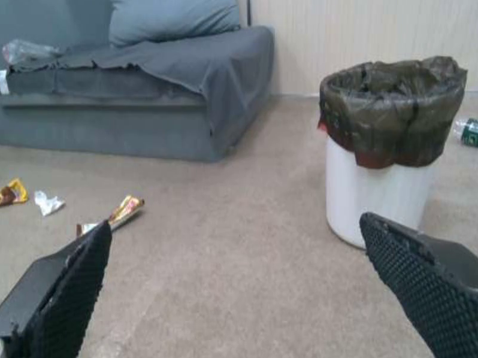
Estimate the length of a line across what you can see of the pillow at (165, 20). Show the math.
True size ≈ 64.5 cm
Edge pixels: (111, 20), (239, 20)
Size in the image = 239 - 111 = 128 px
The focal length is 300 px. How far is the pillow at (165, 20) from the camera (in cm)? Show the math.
Depth = focal length × true size / size in the image = 300 × 64.5 / 128 = 151.2 cm
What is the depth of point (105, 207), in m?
0.906
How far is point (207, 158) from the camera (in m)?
1.099
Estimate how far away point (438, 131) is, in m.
0.511
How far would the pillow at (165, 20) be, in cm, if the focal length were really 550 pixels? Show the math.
Depth = focal length × true size / size in the image = 550 × 64.5 / 128 = 277.1 cm
